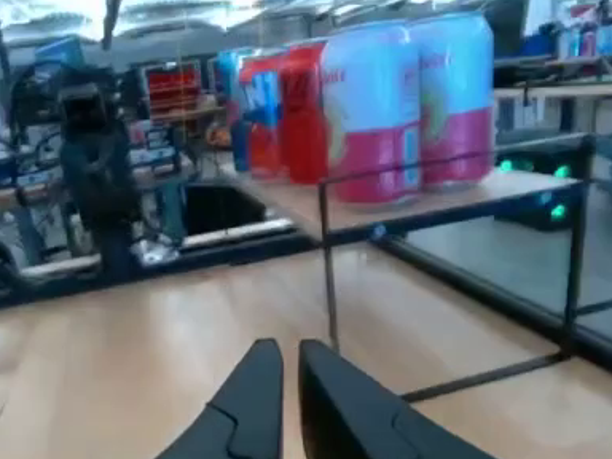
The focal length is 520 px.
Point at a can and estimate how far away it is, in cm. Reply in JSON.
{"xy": [372, 56], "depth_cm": 33.4}
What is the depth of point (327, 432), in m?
0.083
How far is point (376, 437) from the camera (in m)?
0.066
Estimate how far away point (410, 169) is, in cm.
34.9
